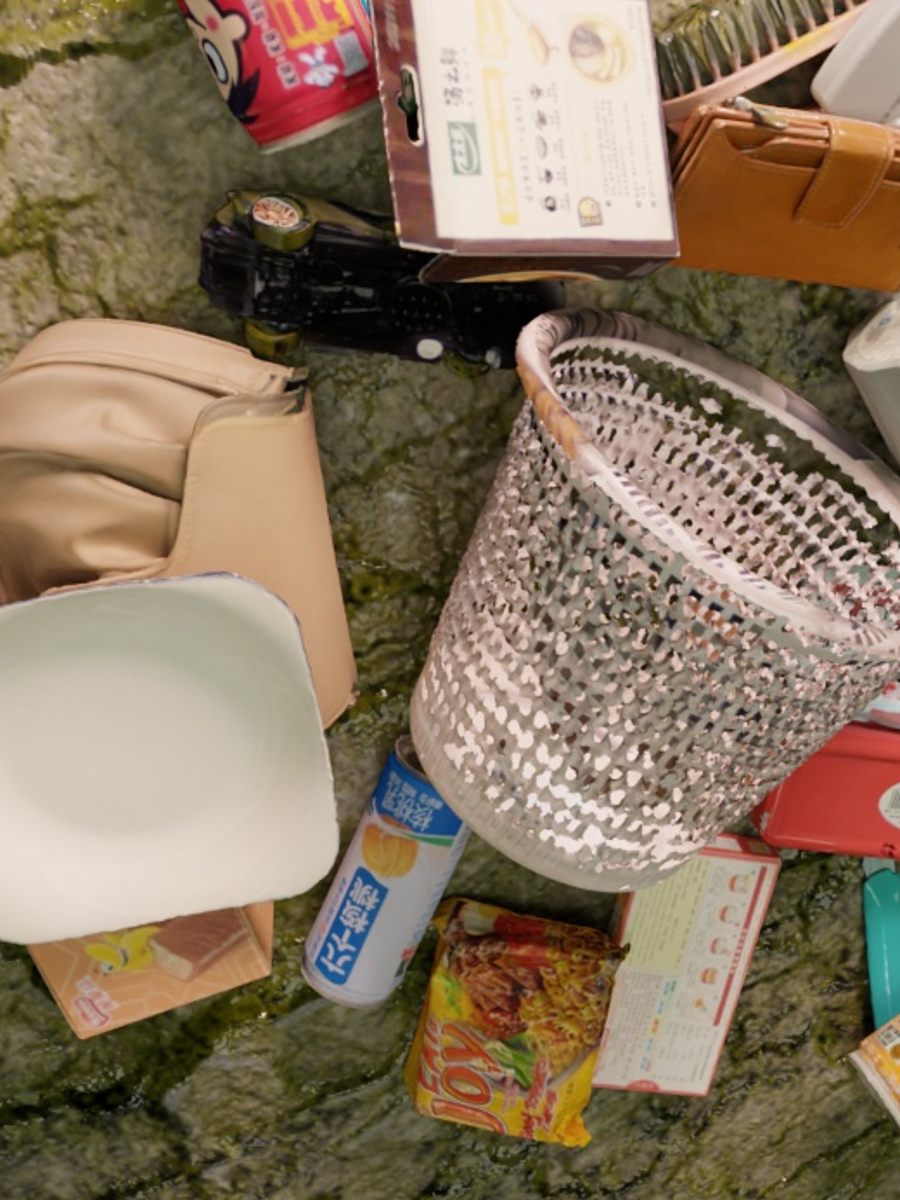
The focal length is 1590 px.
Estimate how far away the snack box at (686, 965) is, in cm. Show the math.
Edge pixels: (719, 835), (638, 1090)
True size ≈ 14.6 cm
Size in pixels = √((719 - 638)² + (1090 - 835)²) = 268 px
Depth = focal length · true size / size in pixels = 1590 · 14.6 / 268 = 86.6 cm
